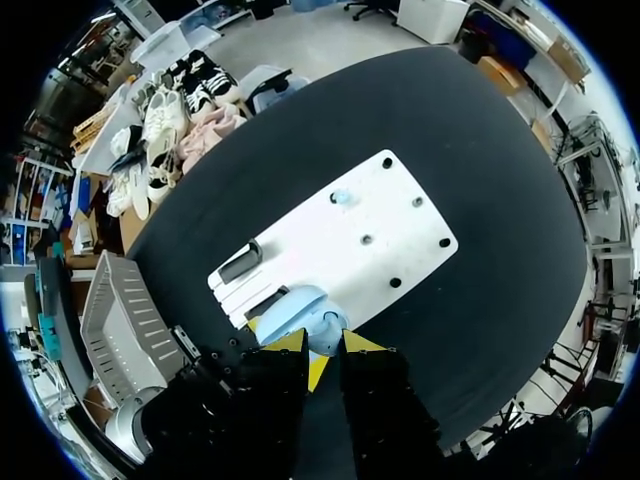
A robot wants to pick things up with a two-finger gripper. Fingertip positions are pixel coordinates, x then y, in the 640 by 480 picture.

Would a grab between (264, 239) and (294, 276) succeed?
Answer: No

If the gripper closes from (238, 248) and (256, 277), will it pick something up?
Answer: Yes

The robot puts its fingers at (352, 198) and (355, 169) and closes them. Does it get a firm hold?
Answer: No

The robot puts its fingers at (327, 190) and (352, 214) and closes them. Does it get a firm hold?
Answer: Yes

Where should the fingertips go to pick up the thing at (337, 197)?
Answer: [[325, 202], [356, 202]]

